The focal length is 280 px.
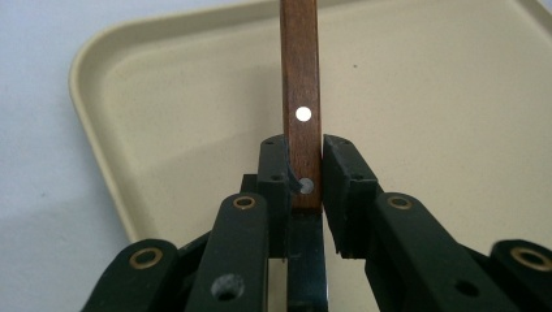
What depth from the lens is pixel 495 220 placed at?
161 mm

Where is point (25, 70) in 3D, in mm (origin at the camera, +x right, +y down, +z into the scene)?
(-109, -37, 122)

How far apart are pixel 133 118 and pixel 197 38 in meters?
0.056

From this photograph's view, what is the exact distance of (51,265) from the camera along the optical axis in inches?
3.84

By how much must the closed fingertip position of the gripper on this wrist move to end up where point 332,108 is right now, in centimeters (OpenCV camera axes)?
(2.2, -2.8, 4.6)

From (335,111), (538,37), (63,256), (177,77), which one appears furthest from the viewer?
(538,37)

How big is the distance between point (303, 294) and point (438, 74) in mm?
182

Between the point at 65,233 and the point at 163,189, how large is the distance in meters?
0.036

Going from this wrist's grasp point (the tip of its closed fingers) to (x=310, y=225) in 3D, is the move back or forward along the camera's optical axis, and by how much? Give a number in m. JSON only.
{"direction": "back", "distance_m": 0.018}

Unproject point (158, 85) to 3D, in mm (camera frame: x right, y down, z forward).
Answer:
(-56, -34, 133)

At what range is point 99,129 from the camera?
11.2cm

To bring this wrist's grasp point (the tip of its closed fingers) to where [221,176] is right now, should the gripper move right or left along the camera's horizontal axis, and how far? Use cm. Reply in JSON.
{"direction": "left", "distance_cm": 3.4}

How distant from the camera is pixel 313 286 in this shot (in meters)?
0.085

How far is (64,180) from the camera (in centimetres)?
10.9

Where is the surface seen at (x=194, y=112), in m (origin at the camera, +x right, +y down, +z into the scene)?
(-0.038, -0.021, 0.133)

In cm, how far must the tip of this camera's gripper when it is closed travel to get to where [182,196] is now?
5.1

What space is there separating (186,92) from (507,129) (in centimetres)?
21.3

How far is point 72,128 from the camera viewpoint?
117 mm

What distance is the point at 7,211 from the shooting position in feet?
0.329

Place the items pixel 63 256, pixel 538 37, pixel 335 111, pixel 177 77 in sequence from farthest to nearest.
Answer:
pixel 538 37 → pixel 335 111 → pixel 177 77 → pixel 63 256

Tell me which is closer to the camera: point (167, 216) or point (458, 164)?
point (167, 216)

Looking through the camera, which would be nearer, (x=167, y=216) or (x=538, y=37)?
(x=167, y=216)

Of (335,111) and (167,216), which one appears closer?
(167,216)

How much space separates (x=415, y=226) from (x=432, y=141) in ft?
0.414

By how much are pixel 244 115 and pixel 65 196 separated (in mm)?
81

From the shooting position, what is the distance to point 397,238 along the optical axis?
0.060 m

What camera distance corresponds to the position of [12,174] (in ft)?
0.345
